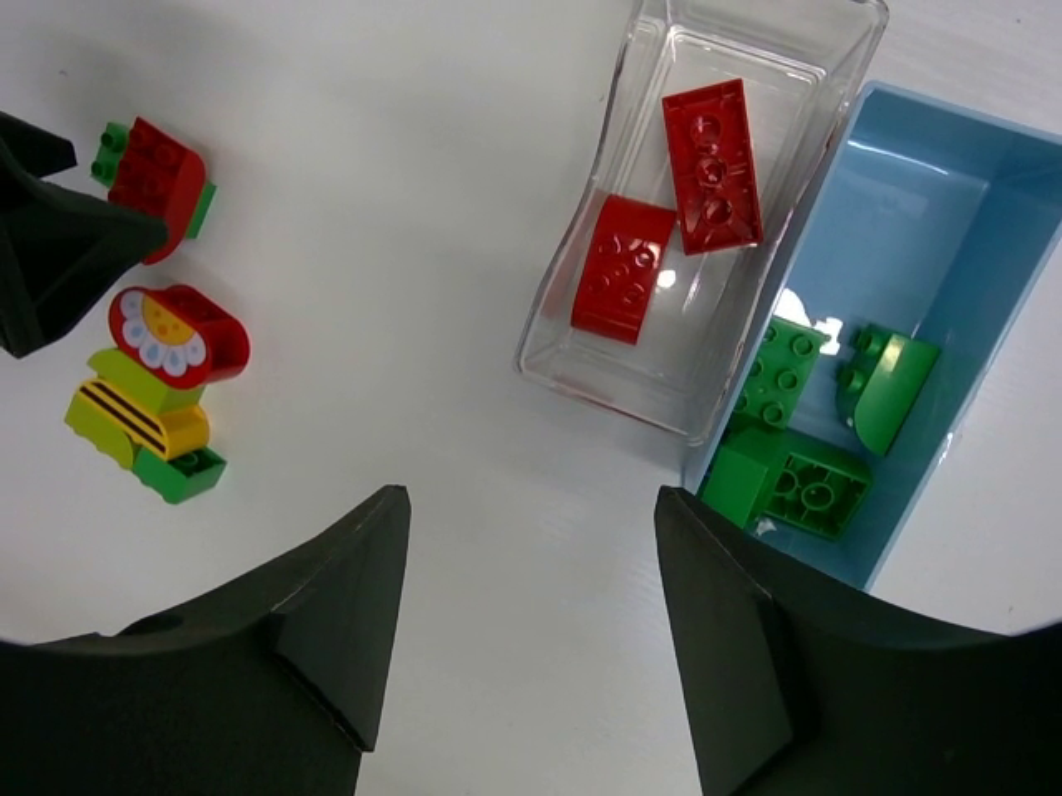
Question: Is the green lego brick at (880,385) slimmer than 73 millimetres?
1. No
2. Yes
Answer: 2.

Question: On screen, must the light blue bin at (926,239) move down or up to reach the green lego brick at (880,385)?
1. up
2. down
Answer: 2.

